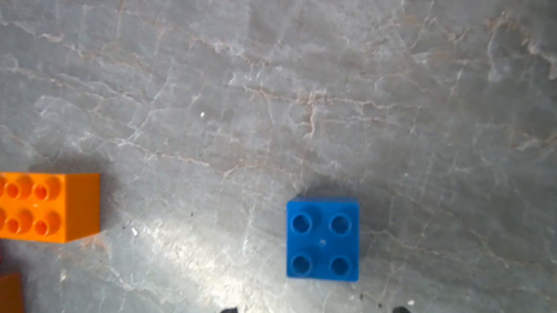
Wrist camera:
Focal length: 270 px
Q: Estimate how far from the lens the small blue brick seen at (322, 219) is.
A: I'd say 11.3 centimeters.
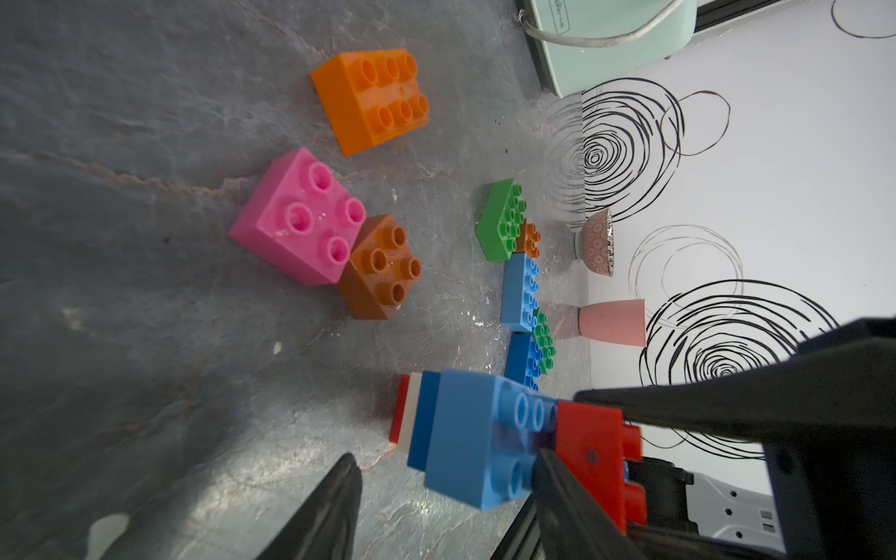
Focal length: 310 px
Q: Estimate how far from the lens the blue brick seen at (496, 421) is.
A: I'd say 9.2 centimeters.
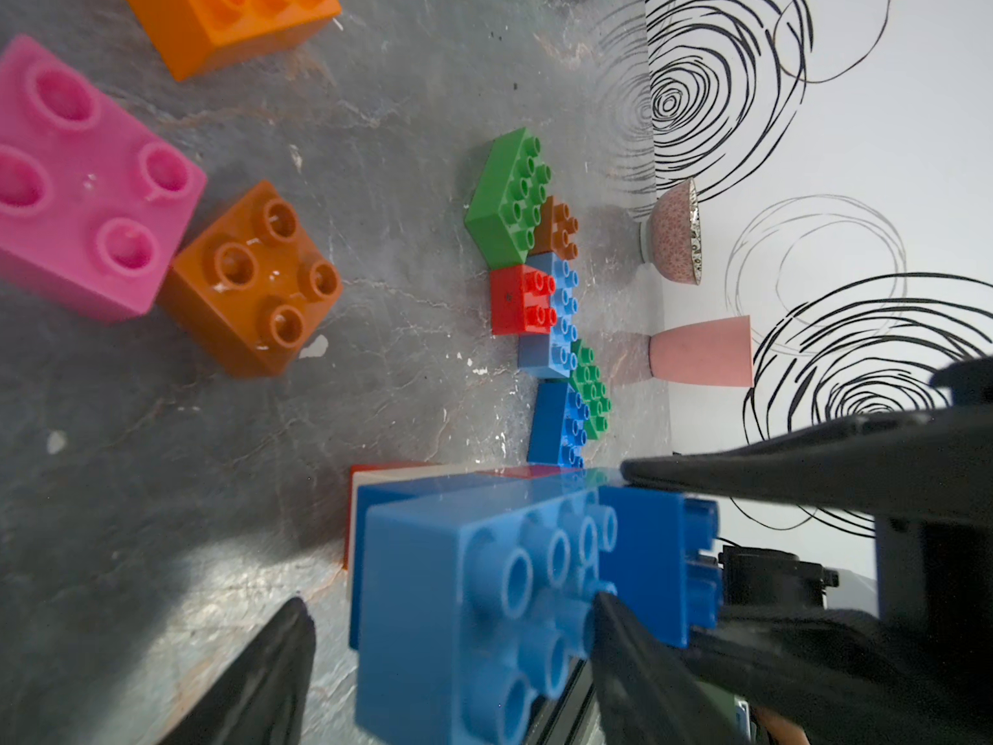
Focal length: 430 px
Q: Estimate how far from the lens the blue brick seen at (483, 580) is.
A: I'd say 6.1 centimeters.
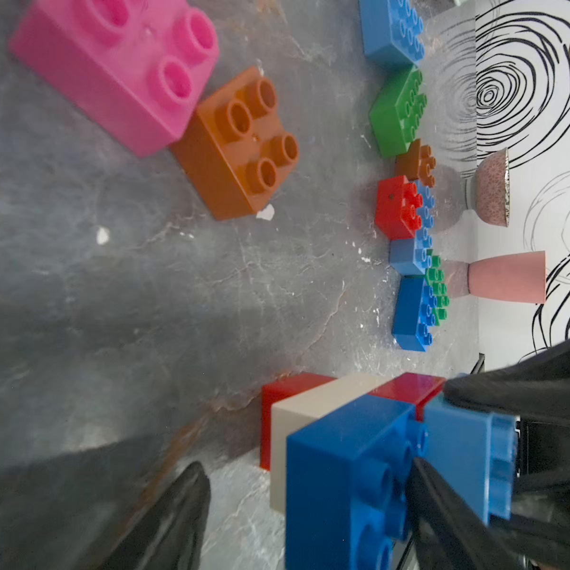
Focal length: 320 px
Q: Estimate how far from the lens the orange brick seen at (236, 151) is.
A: I'd say 9.3 centimeters.
